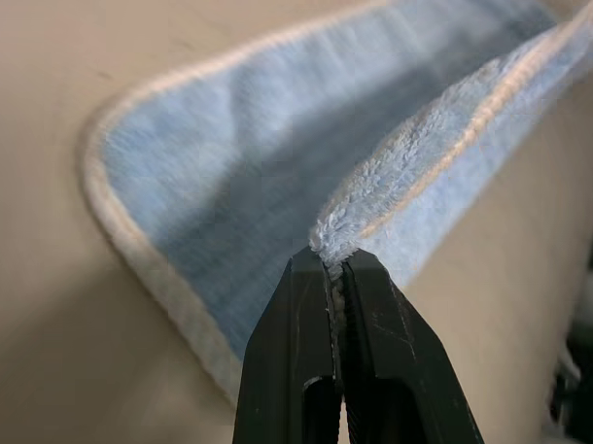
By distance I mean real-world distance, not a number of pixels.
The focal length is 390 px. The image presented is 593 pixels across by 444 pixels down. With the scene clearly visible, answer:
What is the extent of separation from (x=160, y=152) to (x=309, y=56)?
9.8 cm

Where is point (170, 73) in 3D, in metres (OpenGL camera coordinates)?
(-0.052, 0.062, -0.158)

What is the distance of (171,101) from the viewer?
0.488ft

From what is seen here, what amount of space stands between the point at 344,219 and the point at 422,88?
6.31 inches

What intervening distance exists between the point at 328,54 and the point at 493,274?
0.456ft

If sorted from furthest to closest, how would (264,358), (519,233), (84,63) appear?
(519,233) > (84,63) > (264,358)

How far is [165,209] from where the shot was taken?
0.128 meters

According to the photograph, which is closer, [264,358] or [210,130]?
[264,358]

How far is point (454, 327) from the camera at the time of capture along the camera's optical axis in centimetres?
16.5

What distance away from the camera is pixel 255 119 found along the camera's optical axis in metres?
0.159

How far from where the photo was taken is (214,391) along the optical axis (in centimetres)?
11.5

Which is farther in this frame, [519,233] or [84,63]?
[519,233]

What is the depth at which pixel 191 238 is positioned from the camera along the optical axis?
0.422 feet

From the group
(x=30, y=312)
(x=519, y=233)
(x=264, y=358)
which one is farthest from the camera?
(x=519, y=233)

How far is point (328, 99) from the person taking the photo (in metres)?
0.184

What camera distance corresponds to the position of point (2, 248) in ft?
0.359

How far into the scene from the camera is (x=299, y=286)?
76 millimetres

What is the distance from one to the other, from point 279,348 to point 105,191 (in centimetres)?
9.2

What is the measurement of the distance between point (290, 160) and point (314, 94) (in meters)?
0.043

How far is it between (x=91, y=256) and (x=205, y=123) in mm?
64

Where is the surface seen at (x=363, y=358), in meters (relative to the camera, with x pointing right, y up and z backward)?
(0.011, -0.022, -0.062)

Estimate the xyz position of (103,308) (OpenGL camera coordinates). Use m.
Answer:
(-0.057, -0.026, -0.112)

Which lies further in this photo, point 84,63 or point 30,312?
point 84,63
